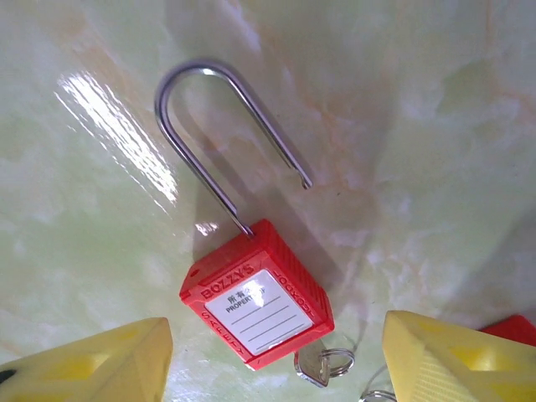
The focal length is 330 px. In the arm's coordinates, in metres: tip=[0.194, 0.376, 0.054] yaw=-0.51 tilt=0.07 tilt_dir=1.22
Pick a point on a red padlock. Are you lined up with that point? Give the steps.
Red padlock: pixel (255, 306)
Where the gripper would land: (276, 284)
Offset right in the picture ~ -0.008 m
Offset up in the picture ~ -0.009 m
Picture right, in the arm's axes = (cos(yaw), sin(yaw)) = (cos(-0.51), sin(-0.51)) = (0.873, -0.488)
Picture up, in the arm's axes = (-sin(yaw), cos(yaw)) = (0.488, 0.873)
Move = offset right * picture right + offset up * picture up = -0.008 * (0.873, -0.488) + (-0.009) * (0.488, 0.873) = (-0.011, -0.004) m
New position = tip + move = (0.194, 0.376) + (-0.011, -0.004) = (0.183, 0.372) m
Length of the move = sqrt((-0.011)**2 + (-0.004)**2) = 0.012 m
Lined up (within 0.02 m)? 0.012 < 0.02, so yes
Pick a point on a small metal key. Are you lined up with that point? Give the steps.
Small metal key: pixel (311, 366)
Where the gripper would land: (276, 284)
Offset right in the picture ~ 0.016 m
Offset up in the picture ~ -0.059 m
Picture right, in the arm's axes = (cos(yaw), sin(yaw)) = (cos(-0.51), sin(-0.51)) = (0.873, -0.488)
Picture up, in the arm's axes = (-sin(yaw), cos(yaw)) = (0.488, 0.873)
Move = offset right * picture right + offset up * picture up = 0.016 * (0.873, -0.488) + (-0.059) * (0.488, 0.873) = (-0.015, -0.059) m
New position = tip + move = (0.194, 0.376) + (-0.015, -0.059) = (0.179, 0.317) m
Length of the move = sqrt((-0.015)**2 + (-0.059)**2) = 0.061 m
Lined up (within 0.02 m)? 0.061 >= 0.02, so no
